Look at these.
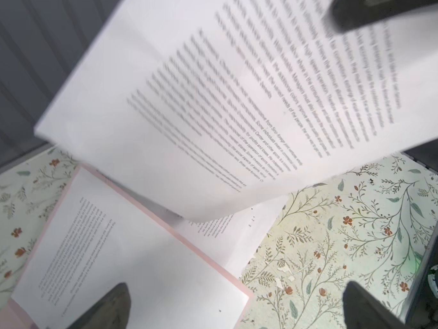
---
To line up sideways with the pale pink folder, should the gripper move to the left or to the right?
left
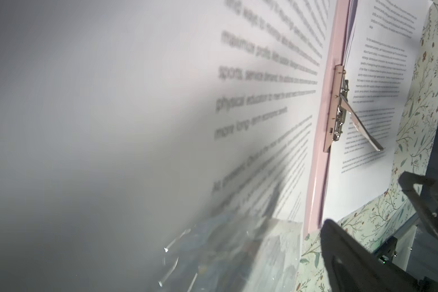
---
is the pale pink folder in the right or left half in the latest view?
right
